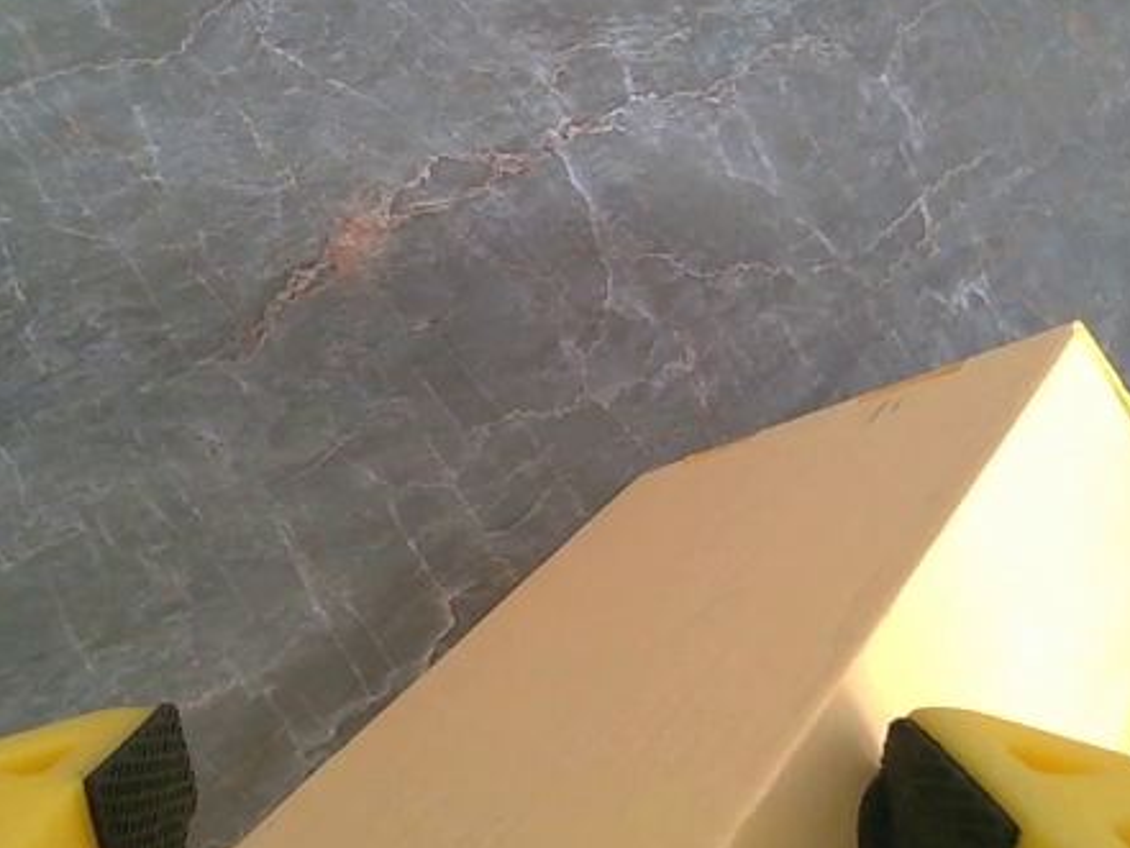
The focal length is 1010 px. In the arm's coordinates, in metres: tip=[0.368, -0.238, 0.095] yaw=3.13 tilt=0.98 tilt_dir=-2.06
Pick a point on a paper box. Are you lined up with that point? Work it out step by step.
Paper box: pixel (736, 639)
Going straight down, the gripper lands at: (239, 767)
Error right in the image ≈ 0.030 m
Error up in the image ≈ 0.012 m
Image right, in the arm's axes = (cos(yaw), sin(yaw)) = (cos(3.13), sin(3.13)) = (-1.000, 0.012)
Image up, in the arm's axes = (-sin(yaw), cos(yaw)) = (-0.012, -1.000)
Move = error right × image right + error up × image up = 0.030 × (-1.000, 0.012) + 0.012 × (-0.012, -1.000) = (-0.030, -0.012) m
New position = tip + move = (0.368, -0.238) + (-0.030, -0.012) = (0.338, -0.250) m
Distance to move = √((-0.030)² + (-0.012)²) = 0.032 m
Lined up (within 0.02 m)? 0.032 ≥ 0.02, so no
